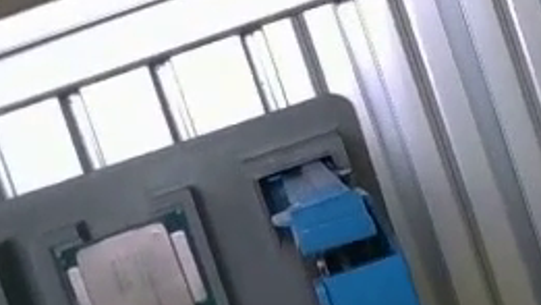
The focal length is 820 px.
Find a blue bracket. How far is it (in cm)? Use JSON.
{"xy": [365, 293], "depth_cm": 18.4}
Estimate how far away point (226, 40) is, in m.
0.343
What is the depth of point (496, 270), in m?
0.341
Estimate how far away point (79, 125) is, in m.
0.345
